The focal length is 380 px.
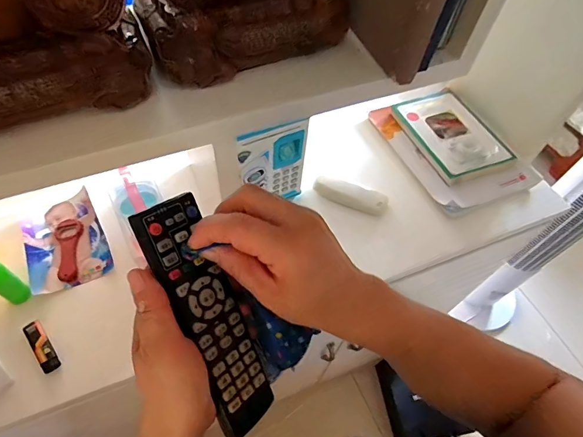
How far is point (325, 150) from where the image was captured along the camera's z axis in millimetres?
781

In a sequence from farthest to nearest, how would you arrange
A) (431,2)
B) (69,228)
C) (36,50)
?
(69,228), (431,2), (36,50)

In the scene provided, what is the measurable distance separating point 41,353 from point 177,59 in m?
0.439

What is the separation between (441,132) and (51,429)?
1272 millimetres

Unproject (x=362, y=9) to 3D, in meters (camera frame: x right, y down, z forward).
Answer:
(0.074, -0.224, 0.433)

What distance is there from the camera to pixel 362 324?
272 mm

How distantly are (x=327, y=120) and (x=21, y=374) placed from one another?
0.684 meters

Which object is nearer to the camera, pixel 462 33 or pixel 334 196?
pixel 462 33

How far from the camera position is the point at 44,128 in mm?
372

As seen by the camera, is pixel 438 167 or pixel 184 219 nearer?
pixel 184 219

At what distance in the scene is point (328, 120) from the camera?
0.807 meters

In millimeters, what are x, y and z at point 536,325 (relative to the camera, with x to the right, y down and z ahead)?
(975, 436, 1579)

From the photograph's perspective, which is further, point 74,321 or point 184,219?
point 74,321

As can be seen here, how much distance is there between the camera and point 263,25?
389 mm

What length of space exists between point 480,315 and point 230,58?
5.057 ft

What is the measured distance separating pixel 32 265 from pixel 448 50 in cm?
64.9

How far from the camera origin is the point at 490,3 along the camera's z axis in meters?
0.398

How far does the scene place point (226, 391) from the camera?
26.1cm

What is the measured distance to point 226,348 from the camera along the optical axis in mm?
267

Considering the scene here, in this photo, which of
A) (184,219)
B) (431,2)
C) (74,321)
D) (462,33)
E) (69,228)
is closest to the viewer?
(184,219)

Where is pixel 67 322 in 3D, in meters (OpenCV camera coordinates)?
(-0.332, 0.154, 0.530)

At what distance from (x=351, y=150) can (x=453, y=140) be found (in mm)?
189

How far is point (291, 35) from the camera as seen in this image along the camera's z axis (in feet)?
1.337
